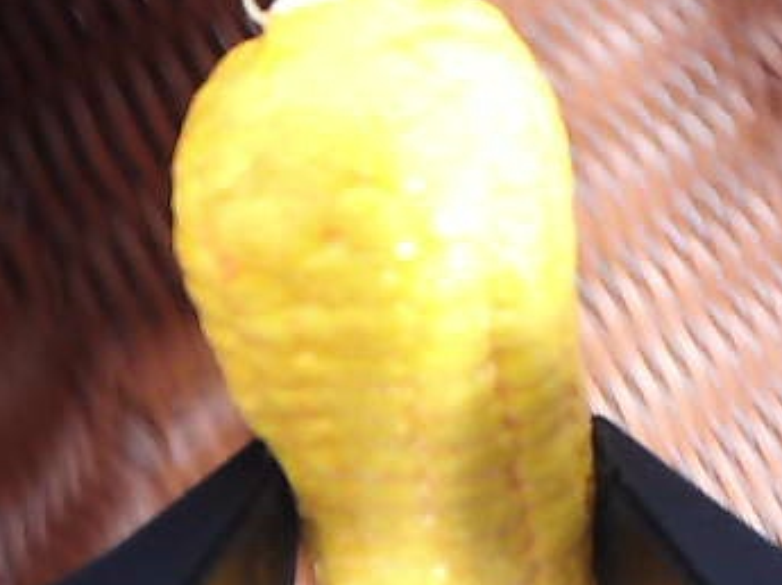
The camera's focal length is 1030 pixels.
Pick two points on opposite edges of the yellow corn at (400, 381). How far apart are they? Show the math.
Real size ≈ 4.3 cm
Opposite edges: (236, 401), (578, 361)
Size in the image = sqrt((578 - 236)^2 + (401 - 361)^2) = 344 px
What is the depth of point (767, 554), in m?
0.106
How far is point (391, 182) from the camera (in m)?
0.113
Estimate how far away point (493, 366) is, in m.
0.123
